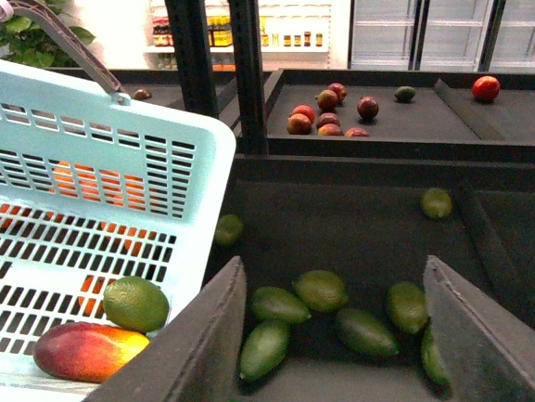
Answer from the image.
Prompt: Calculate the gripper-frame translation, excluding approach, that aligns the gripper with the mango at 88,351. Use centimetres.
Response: 21.9 left; 26.2 down

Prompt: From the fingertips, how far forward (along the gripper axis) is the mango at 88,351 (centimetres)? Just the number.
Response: 15.8

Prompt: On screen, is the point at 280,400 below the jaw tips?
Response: yes

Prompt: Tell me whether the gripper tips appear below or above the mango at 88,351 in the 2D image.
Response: above

